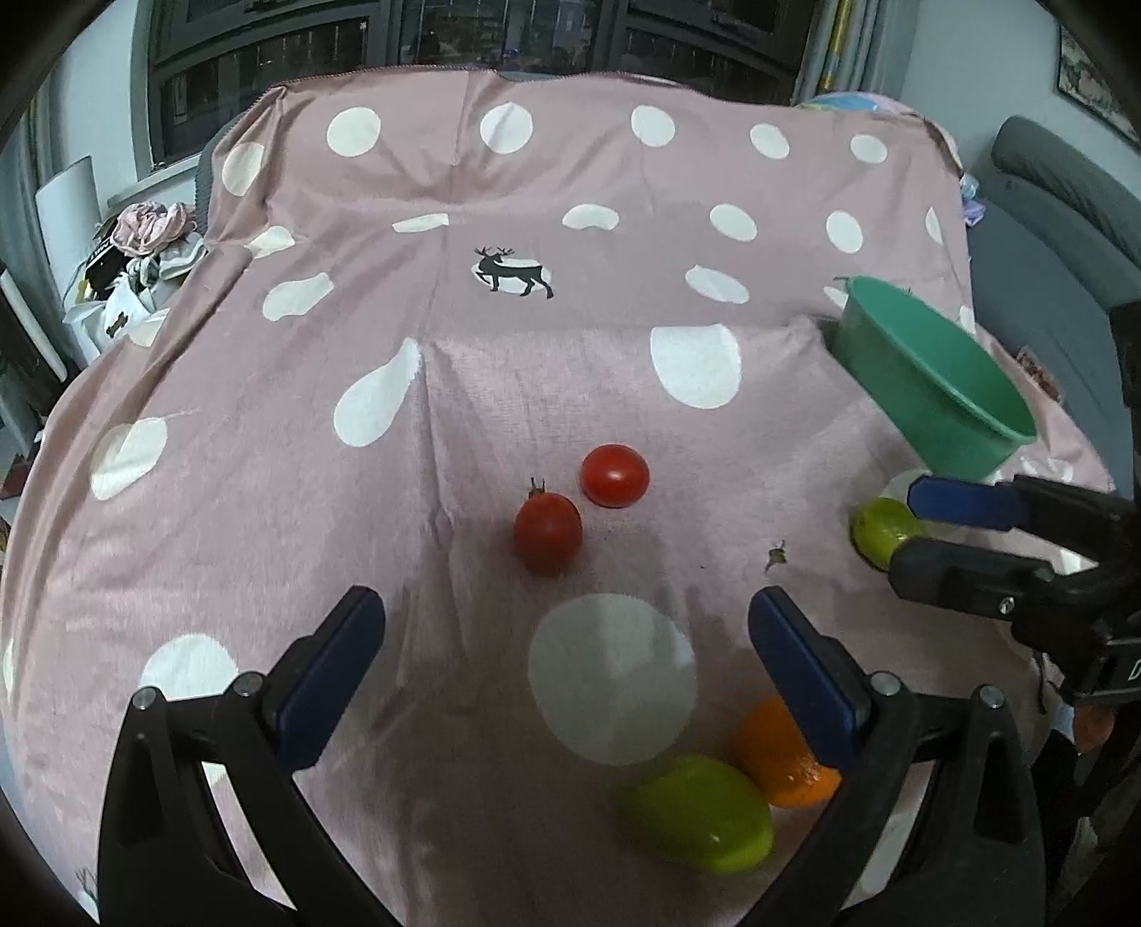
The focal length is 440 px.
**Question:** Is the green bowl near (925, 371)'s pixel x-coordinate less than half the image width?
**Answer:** no

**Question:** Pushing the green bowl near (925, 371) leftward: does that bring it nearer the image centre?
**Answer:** yes

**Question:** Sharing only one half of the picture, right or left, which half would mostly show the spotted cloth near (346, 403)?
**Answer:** left

